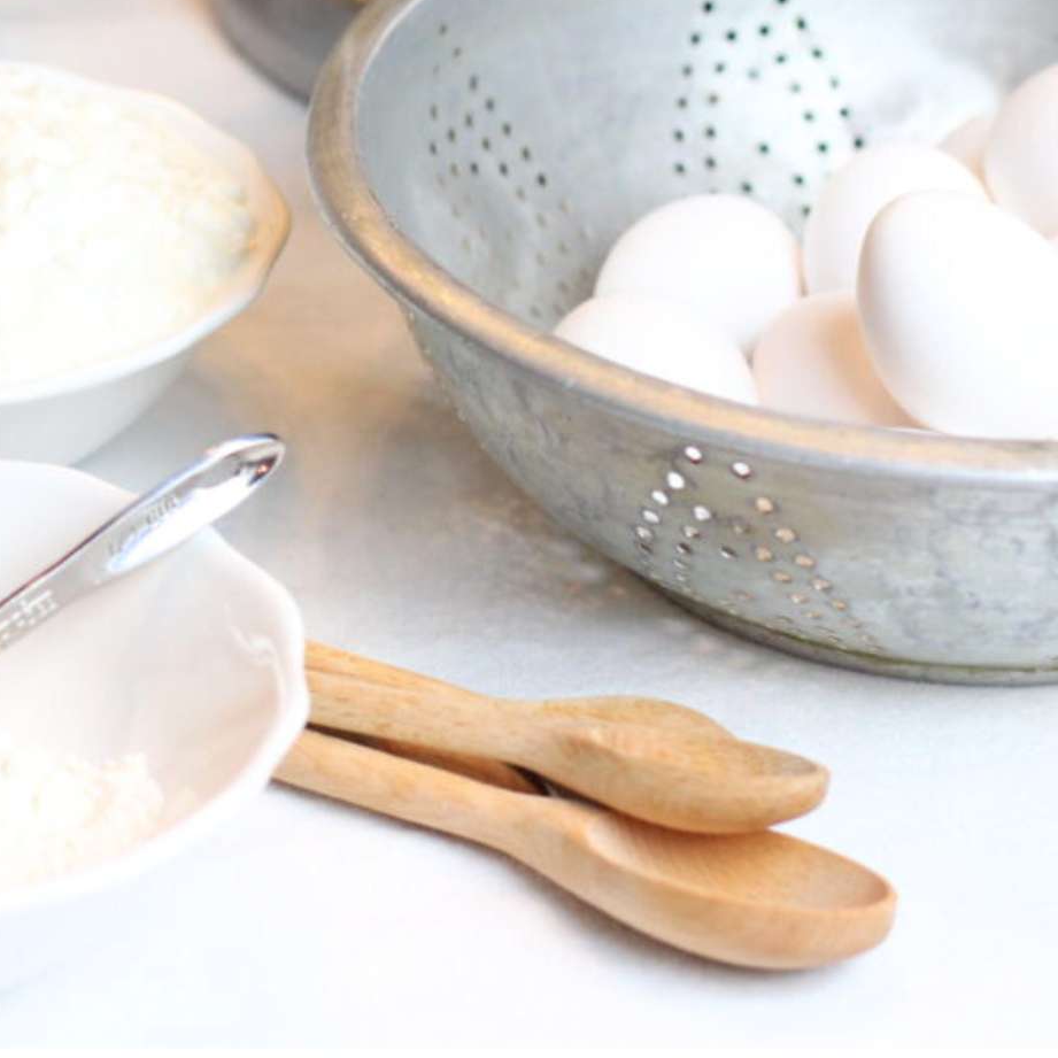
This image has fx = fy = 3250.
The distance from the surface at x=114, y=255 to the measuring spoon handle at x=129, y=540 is 11.0 cm.
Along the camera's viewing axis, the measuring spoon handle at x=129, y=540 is 69.5 cm out.
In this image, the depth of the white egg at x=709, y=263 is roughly 81.2 cm.
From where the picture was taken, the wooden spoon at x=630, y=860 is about 68.0 cm away.
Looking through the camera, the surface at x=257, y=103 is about 101.3 cm away.
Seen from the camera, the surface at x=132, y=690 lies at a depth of 70.4 cm.
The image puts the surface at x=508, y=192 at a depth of 86.3 cm.
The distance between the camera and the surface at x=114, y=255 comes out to 78.4 cm.
